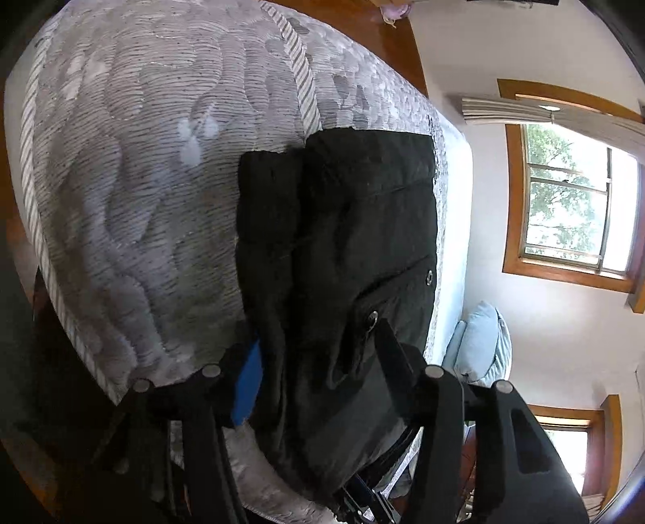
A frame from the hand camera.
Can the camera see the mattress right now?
yes
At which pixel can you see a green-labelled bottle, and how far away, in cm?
I don't see any green-labelled bottle in this image.
